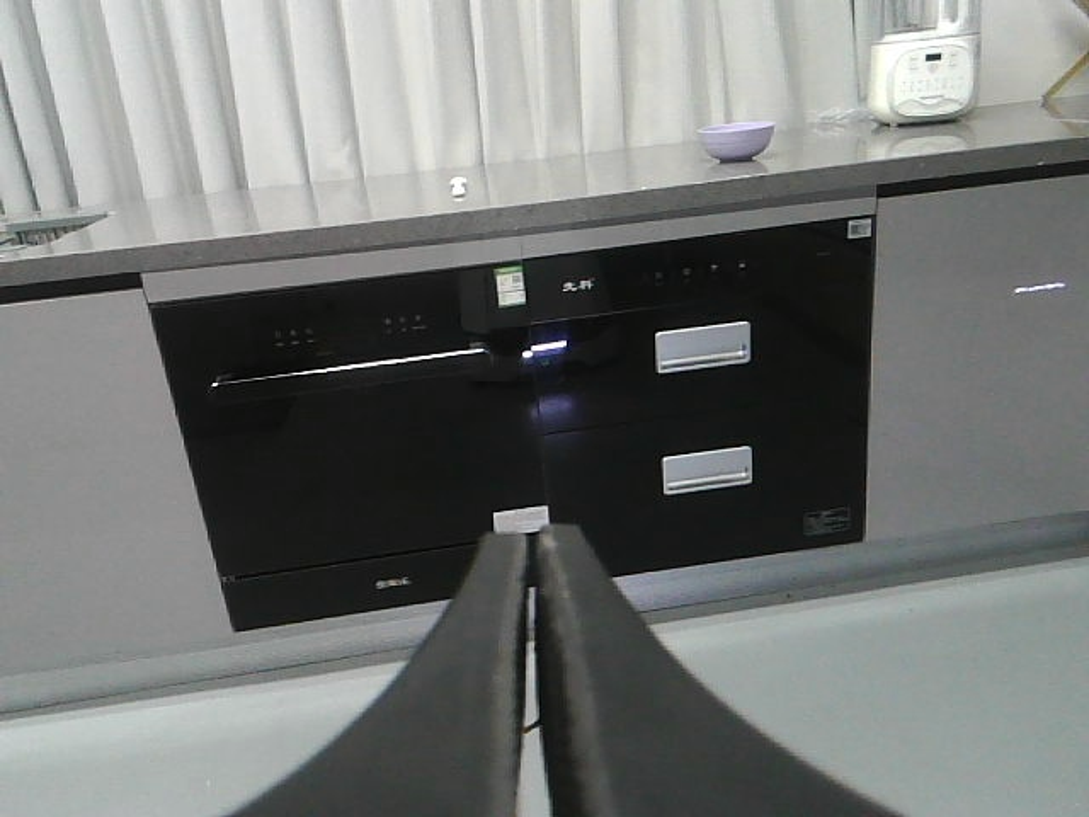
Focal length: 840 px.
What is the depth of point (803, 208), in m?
1.38
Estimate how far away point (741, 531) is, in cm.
158.2
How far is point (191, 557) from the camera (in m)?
1.46
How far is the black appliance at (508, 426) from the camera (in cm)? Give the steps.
True size ≈ 116.5 cm
Opposite edges: (192, 466), (867, 382)
Size in pixels = √((867 − 192)² + (466 − 382)²) = 680 px
Distance = focal length × true size / size in pixels = 840 × 116.5 / 680 = 143.9 cm
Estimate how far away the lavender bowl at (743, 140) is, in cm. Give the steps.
True size ≈ 11.1 cm
Opposite edges: (703, 145), (769, 138)
Size in pixels = √((769 − 703)² + (145 − 138)²) = 66 px
Distance = focal length × true size / size in pixels = 840 × 11.1 / 66 = 141.3 cm
